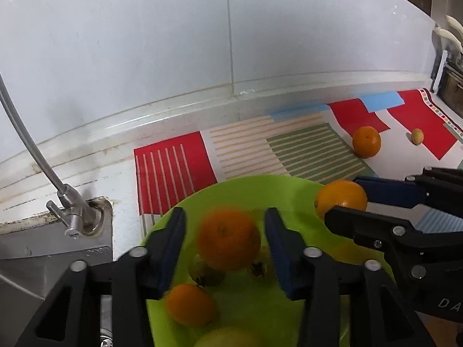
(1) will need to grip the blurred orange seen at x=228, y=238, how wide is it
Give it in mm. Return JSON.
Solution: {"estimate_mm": 35}
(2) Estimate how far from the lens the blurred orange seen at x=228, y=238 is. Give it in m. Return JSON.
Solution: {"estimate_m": 0.096}
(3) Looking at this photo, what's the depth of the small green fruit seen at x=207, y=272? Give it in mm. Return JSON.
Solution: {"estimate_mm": 130}
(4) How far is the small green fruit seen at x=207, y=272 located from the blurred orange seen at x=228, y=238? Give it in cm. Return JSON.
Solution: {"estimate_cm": 5.5}
